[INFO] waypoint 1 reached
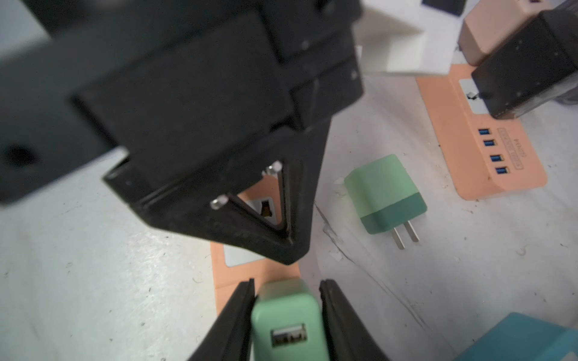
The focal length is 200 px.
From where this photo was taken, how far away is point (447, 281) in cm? 15.6
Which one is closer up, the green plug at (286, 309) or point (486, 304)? green plug at (286, 309)
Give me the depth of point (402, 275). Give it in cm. 15.4
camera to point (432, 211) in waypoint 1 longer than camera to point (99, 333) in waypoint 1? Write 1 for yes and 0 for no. 1
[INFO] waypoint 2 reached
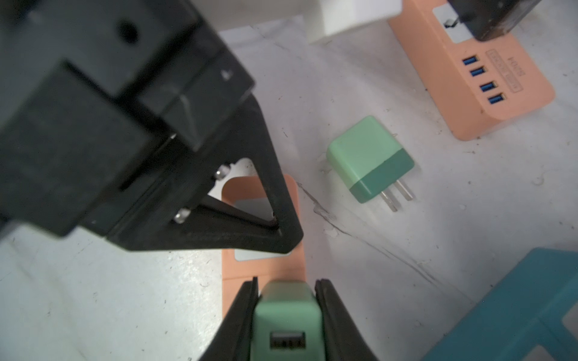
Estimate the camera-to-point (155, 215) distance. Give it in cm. 6.9
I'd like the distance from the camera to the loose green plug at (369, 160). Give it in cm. 13.5
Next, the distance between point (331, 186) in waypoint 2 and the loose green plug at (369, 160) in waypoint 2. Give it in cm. 3.7
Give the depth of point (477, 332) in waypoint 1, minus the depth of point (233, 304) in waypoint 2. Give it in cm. 6.9
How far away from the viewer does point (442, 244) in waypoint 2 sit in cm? 14.5
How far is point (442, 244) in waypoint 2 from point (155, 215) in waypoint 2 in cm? 17.7
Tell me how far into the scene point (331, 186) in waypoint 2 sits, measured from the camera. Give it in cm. 16.0
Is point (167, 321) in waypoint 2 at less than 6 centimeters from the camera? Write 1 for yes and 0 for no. 0
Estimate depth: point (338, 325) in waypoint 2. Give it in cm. 6.7
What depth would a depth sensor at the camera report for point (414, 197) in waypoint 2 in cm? 15.4
